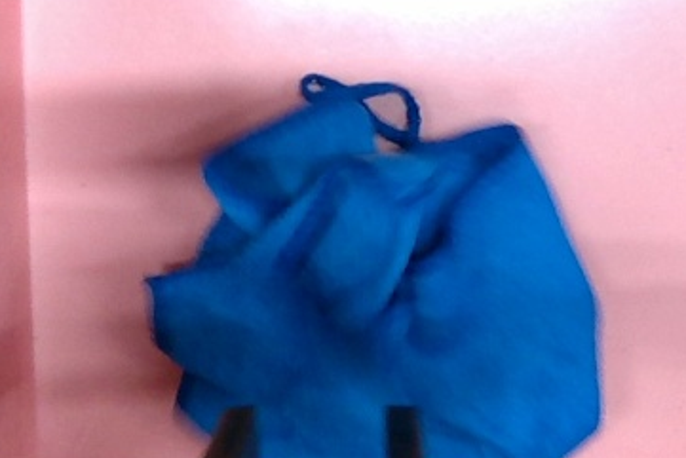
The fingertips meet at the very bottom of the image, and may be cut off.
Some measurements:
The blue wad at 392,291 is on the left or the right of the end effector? Right
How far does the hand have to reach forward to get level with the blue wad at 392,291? 76 mm
